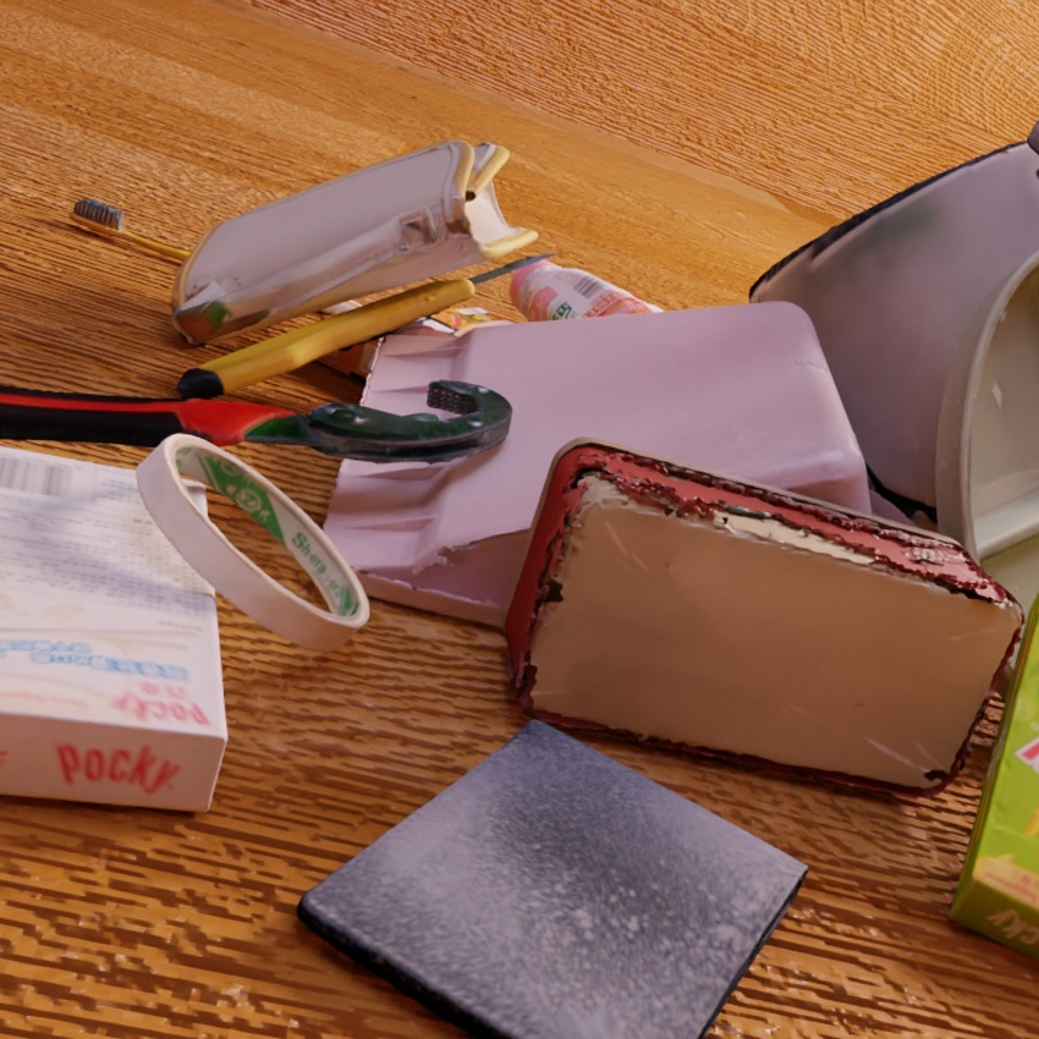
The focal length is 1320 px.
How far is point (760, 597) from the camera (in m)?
0.419
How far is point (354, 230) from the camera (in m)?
0.609
